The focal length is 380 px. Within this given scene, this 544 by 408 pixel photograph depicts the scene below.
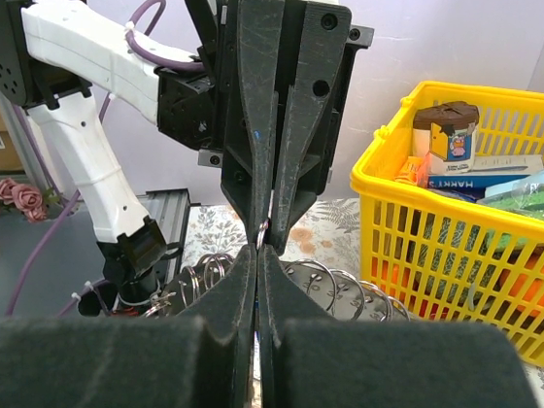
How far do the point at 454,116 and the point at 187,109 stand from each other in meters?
0.55

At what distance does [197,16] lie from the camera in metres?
0.28

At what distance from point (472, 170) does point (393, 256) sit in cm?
31.4

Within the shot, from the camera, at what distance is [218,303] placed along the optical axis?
0.284 feet

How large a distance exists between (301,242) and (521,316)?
1.210 feet

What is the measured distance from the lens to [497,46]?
2.490 ft

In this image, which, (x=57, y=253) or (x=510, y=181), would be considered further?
(x=57, y=253)

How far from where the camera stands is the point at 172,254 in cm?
69.4

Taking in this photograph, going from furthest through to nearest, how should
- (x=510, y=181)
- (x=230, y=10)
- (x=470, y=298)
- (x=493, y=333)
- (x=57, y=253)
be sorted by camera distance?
1. (x=57, y=253)
2. (x=510, y=181)
3. (x=470, y=298)
4. (x=230, y=10)
5. (x=493, y=333)

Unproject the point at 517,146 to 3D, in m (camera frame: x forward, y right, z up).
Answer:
(0.740, 0.472, 0.111)

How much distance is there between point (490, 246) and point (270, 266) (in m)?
0.40

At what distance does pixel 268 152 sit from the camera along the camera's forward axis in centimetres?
16.5

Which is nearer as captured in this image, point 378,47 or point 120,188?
point 120,188

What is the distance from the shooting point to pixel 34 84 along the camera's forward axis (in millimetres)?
408

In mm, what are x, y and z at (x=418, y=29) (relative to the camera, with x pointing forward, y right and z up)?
(727, 278, 332)

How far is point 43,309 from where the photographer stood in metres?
0.60

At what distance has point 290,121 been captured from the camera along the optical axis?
0.559 feet

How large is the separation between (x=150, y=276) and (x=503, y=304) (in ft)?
1.60

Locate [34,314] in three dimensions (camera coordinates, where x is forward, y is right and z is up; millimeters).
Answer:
(594, -379, -176)

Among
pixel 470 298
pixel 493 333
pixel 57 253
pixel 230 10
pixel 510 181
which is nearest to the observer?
pixel 493 333

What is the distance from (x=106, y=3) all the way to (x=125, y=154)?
0.30 metres

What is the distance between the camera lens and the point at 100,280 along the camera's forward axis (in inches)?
25.57
